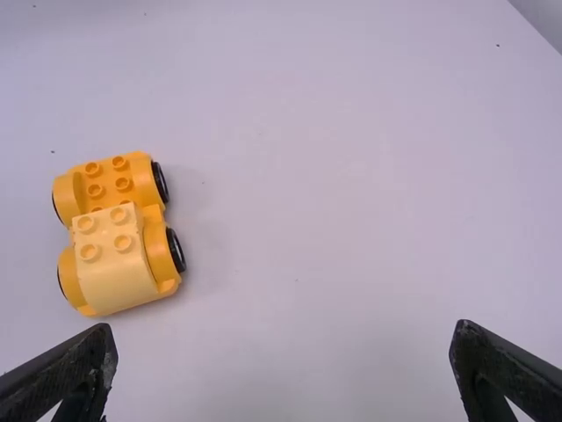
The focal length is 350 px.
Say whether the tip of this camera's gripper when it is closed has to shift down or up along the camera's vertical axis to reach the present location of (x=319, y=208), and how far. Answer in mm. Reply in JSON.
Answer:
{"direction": "up", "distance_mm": 39}

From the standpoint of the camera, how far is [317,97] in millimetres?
275

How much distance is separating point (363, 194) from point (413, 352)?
10.3 cm

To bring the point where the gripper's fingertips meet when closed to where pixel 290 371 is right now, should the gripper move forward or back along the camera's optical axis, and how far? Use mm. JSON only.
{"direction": "forward", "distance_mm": 91}

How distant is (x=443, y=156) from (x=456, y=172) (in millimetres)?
15

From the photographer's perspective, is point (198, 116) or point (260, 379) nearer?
point (260, 379)

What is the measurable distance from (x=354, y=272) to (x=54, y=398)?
169 millimetres

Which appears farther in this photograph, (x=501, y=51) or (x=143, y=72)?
(x=501, y=51)

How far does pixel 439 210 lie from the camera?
0.235 meters

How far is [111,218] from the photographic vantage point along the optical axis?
0.580 ft

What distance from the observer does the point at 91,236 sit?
0.173 metres

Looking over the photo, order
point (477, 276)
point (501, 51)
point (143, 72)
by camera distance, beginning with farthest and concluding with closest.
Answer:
1. point (501, 51)
2. point (143, 72)
3. point (477, 276)

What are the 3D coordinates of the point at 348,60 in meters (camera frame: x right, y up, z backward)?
(0.057, 0.133, -0.295)

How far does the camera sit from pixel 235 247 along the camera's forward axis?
0.707 ft

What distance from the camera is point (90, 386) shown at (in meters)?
0.084

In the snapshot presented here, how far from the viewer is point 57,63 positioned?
277mm

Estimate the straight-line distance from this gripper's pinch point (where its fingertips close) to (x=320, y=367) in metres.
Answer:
0.106

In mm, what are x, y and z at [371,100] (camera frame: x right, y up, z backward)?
(71, 92, -276)

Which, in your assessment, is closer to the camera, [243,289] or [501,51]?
[243,289]

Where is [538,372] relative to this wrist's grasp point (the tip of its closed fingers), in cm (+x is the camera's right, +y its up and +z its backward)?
(4.8, 0.5, 3.0)

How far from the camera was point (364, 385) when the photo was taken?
7.27 inches

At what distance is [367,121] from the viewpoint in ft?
0.872

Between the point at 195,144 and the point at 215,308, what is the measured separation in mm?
118

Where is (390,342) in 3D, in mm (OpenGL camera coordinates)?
(62, -72, -195)

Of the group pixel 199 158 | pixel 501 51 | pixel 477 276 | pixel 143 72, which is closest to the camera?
pixel 477 276

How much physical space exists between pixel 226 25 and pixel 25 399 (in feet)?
1.042

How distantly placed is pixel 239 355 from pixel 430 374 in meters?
0.106
